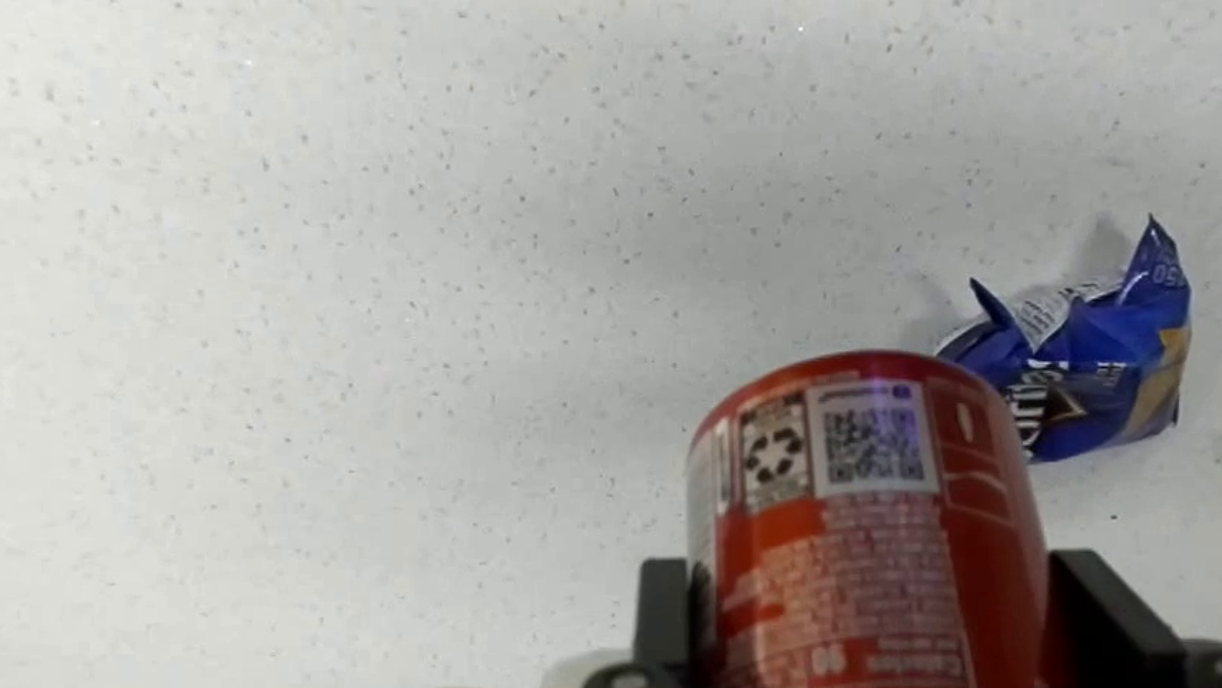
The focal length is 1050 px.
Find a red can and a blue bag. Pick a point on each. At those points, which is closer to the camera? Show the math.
Red can: pixel (868, 559), depth ≈ 14.2 cm
Blue bag: pixel (1085, 356), depth ≈ 42.1 cm
Depths: 14.2 < 42.1
Closer to the camera: red can
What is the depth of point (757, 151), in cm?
43.4
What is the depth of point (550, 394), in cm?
48.9
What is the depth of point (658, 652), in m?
0.138
